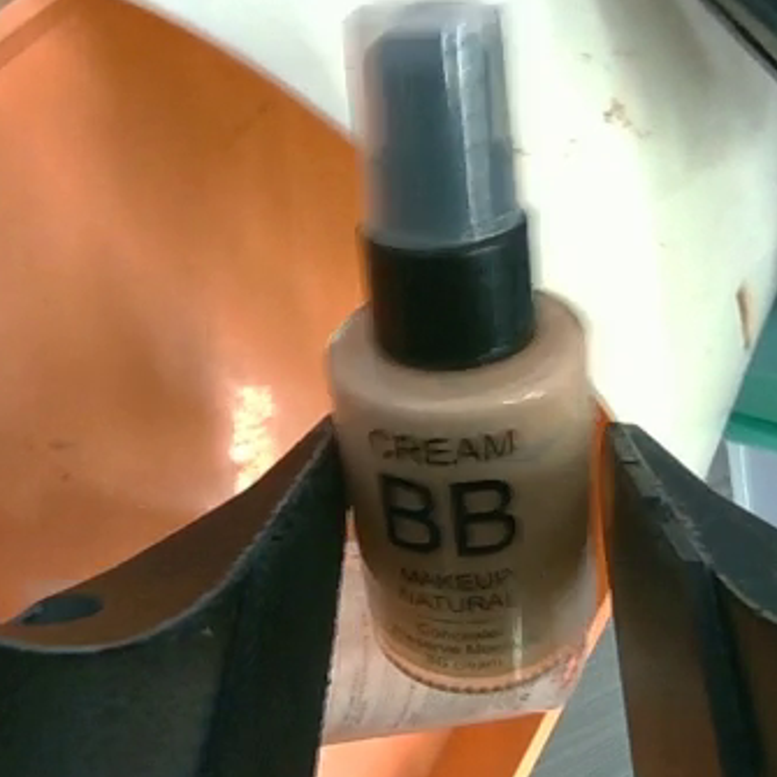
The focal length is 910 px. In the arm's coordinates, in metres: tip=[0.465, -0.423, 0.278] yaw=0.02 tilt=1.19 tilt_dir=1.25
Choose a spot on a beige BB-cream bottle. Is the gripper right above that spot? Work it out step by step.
Beige BB-cream bottle: pixel (458, 437)
Where the gripper would land: (485, 436)
Error right in the picture ≈ -0.022 m
Error up in the picture ≈ -0.003 m
Picture right, in the arm's axes = (cos(yaw), sin(yaw)) = (cos(0.02), sin(0.02)) = (1.000, 0.020)
Picture up, in the arm's axes = (-sin(yaw), cos(yaw)) = (-0.020, 1.000)
Move = error right · picture right + error up · picture up = -0.022 · (1.000, 0.020) + (-0.003) · (-0.020, 1.000) = (-0.022, -0.003) m
New position = tip + move = (0.465, -0.423) + (-0.022, -0.003) = (0.443, -0.426) m
Distance to move = √((-0.022)² + (-0.003)²) = 0.022 m
Lined up (within 0.02 m)? 0.022 ≥ 0.02, so no
